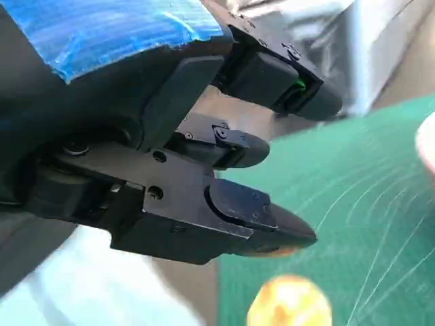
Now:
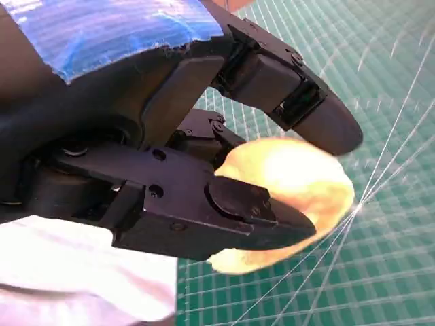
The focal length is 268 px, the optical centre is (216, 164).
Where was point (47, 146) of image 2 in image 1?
on the gripper
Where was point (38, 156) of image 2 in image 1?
on the gripper
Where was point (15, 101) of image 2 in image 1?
on the gripper
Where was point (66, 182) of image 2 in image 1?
on the gripper
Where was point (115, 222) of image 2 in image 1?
on the gripper
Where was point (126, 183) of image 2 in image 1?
on the gripper
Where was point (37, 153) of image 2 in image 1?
on the gripper
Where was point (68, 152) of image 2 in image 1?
on the gripper
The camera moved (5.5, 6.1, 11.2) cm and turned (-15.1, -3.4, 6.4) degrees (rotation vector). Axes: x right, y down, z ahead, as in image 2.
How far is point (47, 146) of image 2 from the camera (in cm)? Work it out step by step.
Match in image 1: it moves with the camera, so can't triangulate
Depth ≈ 5.6 cm
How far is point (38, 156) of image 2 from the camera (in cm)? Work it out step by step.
Match in image 1: it moves with the camera, so can't triangulate
Depth ≈ 5.6 cm
